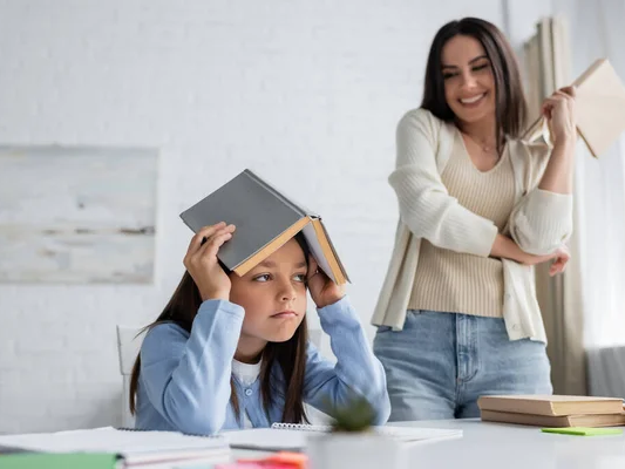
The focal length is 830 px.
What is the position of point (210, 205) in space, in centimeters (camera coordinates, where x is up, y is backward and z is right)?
(5, -134, -17)

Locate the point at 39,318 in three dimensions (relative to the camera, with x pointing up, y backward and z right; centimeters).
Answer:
(-36, -361, -119)

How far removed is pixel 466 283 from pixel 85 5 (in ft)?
9.02

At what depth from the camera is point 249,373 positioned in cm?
144

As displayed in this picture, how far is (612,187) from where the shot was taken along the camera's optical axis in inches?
115

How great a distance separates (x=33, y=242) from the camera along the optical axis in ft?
11.9

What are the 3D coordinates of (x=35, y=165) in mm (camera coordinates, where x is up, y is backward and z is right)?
(305, -3693, -1232)

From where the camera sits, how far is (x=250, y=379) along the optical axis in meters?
1.44

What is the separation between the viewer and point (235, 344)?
126 cm

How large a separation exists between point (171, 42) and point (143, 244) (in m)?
0.95

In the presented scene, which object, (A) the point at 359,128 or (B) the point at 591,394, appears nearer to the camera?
(B) the point at 591,394

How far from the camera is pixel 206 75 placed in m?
3.82

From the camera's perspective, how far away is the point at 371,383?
4.73ft

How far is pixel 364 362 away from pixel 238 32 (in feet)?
8.87

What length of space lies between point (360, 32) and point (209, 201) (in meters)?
2.75

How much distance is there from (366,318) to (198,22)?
1.57 meters

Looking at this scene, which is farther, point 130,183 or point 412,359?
point 130,183

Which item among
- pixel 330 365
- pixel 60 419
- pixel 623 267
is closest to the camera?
pixel 330 365

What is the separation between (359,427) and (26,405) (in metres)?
3.33

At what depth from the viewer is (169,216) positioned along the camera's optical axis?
372 cm

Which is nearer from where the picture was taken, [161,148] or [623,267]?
[623,267]

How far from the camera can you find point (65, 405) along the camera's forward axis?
3.56 m

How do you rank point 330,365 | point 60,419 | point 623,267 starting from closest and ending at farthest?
point 330,365 < point 623,267 < point 60,419
